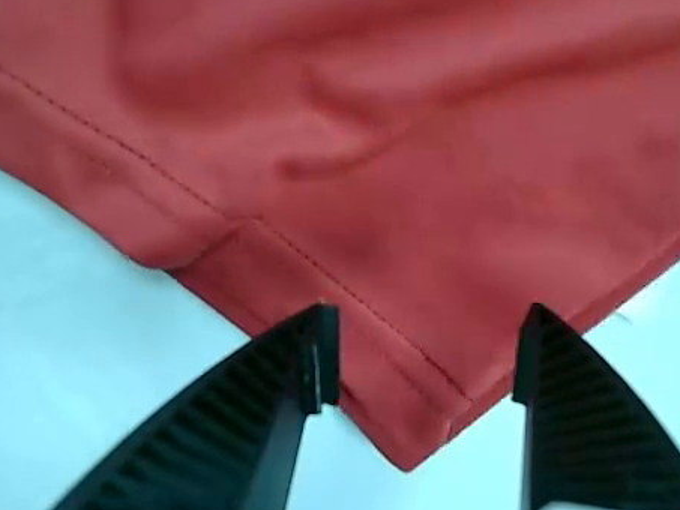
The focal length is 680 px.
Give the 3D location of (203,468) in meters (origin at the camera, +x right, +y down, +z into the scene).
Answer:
(-0.018, 0.028, 0.092)

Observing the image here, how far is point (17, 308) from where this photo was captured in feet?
0.584

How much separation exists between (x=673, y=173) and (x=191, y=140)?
0.365 feet

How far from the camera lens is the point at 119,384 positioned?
188mm

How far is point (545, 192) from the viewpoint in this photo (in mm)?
159

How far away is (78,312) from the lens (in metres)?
0.178

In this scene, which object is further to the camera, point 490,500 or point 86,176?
point 490,500

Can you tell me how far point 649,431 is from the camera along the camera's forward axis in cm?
9.4

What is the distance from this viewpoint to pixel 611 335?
182mm

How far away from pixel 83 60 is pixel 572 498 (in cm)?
12.4

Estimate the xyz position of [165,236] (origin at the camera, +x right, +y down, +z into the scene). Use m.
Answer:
(-0.041, -0.004, 0.160)

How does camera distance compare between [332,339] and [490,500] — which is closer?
[332,339]

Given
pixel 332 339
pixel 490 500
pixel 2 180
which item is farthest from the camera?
pixel 490 500

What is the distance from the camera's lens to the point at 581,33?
0.143 meters

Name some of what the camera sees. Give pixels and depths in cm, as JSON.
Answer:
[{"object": "red shirt", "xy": [400, 143], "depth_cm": 15.7}]

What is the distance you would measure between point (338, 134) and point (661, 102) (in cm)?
7.4

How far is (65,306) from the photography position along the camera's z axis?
17.8 centimetres

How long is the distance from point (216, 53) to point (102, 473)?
0.089m
